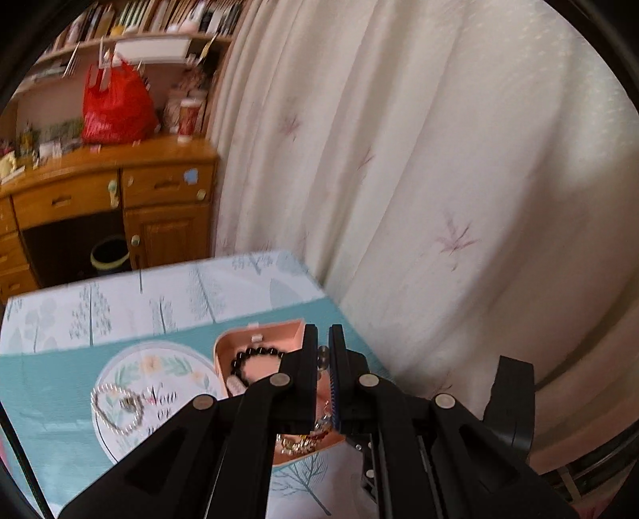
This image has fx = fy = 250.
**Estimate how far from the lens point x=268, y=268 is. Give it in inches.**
18.8 inches.

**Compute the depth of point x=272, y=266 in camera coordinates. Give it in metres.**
0.487 metres.

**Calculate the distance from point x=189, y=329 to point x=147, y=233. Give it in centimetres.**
63.9 centimetres.

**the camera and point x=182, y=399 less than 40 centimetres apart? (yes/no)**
Yes.

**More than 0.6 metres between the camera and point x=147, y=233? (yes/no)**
Yes.

